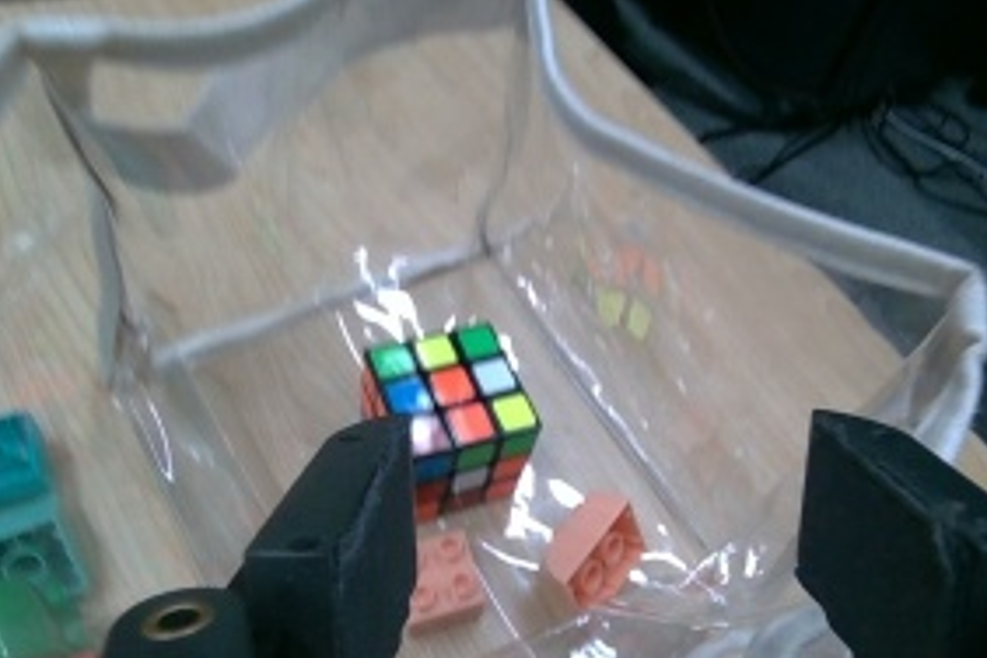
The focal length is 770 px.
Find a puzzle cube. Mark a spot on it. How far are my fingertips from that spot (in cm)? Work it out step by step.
Where the fingertips would meet: pixel (605, 457), depth ≈ 11.2 cm
Puzzle cube: pixel (439, 379), depth ≈ 30.0 cm
Forward = object depth − fingertip depth = 30.0 − 11.2 = 18.8 cm
Right of the fingertips ≈ -5.0 cm
Down from the fingertips ≈ -2.0 cm
Straight-line distance = √(forward² + right² + down²) = √(18.8² + (-5.0)² + (-2.0)²) = 19.6 cm
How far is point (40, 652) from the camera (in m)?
0.239
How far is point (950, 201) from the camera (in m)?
1.645
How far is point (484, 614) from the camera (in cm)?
31.3
